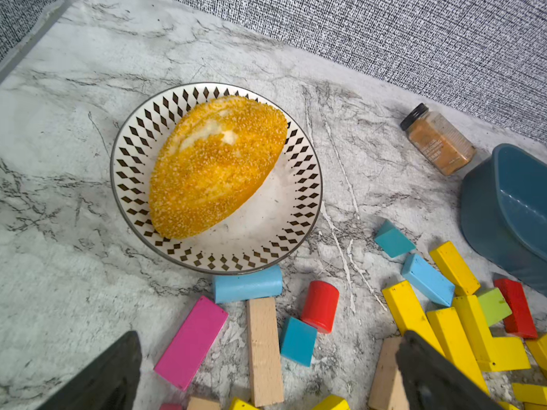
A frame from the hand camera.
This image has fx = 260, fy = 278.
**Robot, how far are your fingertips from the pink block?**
About 13.7 centimeters

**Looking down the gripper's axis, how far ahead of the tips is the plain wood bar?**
About 7.7 centimeters

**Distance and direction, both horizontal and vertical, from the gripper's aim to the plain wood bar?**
0.2 centimeters to the left, then 11.7 centimeters down

